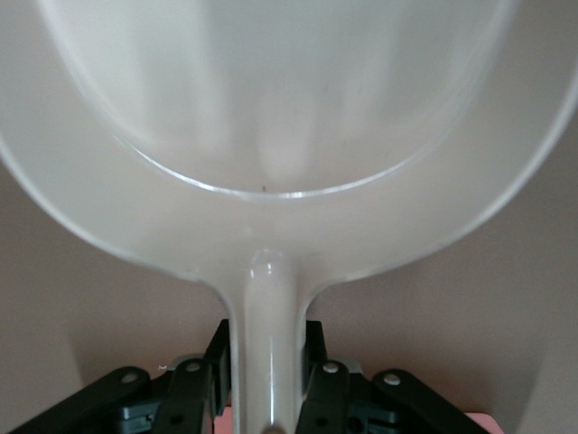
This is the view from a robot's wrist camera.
the spot at (253, 230) depth: 0.165 meters
relative depth the spot at (508, 367) wrt the spot at (209, 237): 0.087 meters
the spot at (47, 379) depth (from camera): 0.256 meters
